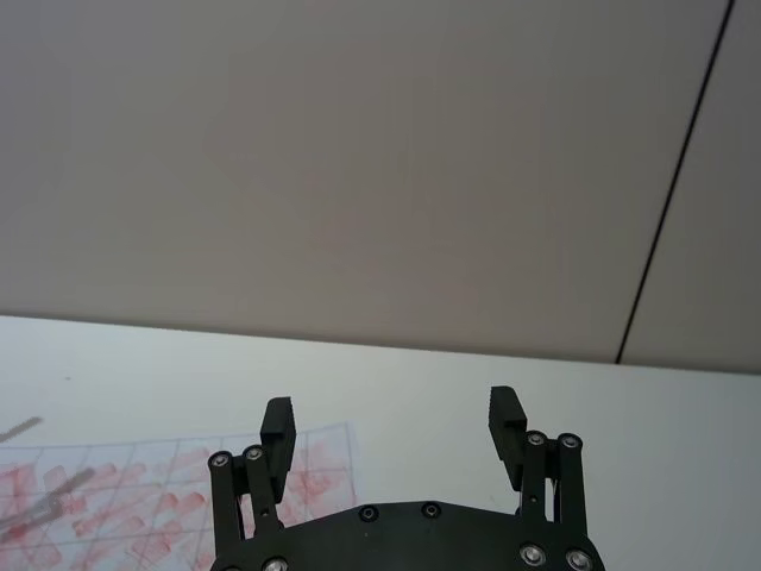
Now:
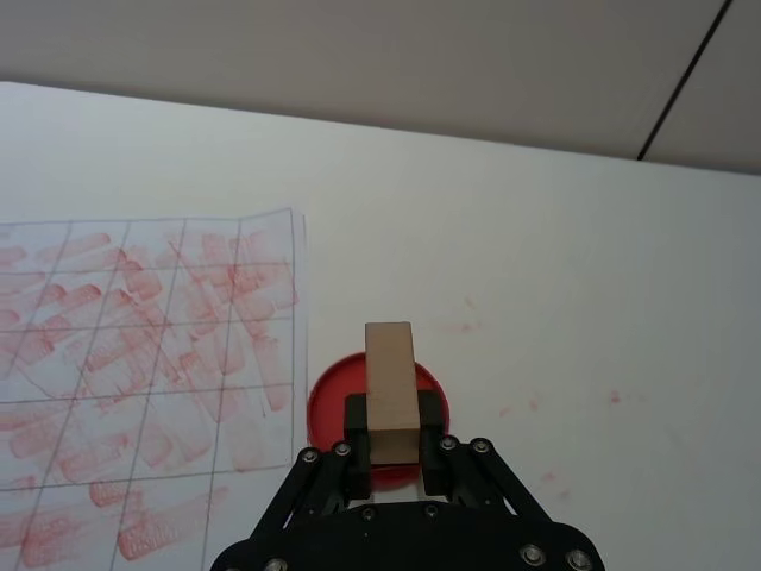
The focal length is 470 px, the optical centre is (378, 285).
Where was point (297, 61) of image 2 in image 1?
[345, 305]
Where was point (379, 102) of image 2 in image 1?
[407, 330]
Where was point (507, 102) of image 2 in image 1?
[505, 327]
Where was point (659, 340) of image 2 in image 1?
[658, 523]
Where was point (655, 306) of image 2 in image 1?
[650, 491]
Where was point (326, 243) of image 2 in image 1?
[375, 450]
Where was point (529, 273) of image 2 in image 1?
hidden
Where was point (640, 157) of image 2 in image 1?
[617, 361]
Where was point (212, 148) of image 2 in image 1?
[281, 373]
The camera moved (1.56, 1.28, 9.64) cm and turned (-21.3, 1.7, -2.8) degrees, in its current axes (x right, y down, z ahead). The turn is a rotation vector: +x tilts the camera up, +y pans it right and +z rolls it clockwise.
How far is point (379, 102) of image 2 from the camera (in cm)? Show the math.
In image 1: (407, 330)
Lens distortion: small
Without the rotation = (407, 330) rotated by (21.3, -1.7, 2.8) degrees = (396, 153)
Shift in y = 153 - 102 = 51 px
Pixels from centre = 153 - 285 = -132 px
Depth = (focal length * move down - pixels from centre * move ahead) / shift = (470 * 1.28 - (-132) * 9.64) / 51 = (601.6 - (-1272.48)) / 51 = 1874.08 / 51 = 36.7 cm
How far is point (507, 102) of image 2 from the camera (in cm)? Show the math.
In image 1: (505, 327)
Lens distortion: small
Without the rotation = (505, 327) rotated by (21.3, -1.7, 2.8) degrees = (496, 155)
Shift in y = 155 - 102 = 53 px
Pixels from centre = 155 - 285 = -130 px
Depth = (focal length * move down - pixels from centre * move ahead) / shift = (470 * 1.28 - (-130) * 9.64) / 53 = (601.6 - (-1253.2)) / 53 = 1854.8 / 53 = 35.0 cm
